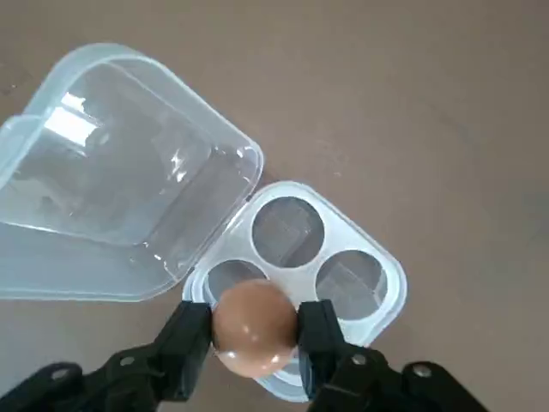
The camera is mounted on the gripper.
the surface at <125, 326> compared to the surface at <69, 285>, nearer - The surface at <69, 285>.
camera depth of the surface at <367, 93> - 207 millimetres.
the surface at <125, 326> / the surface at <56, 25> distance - 203 millimetres.
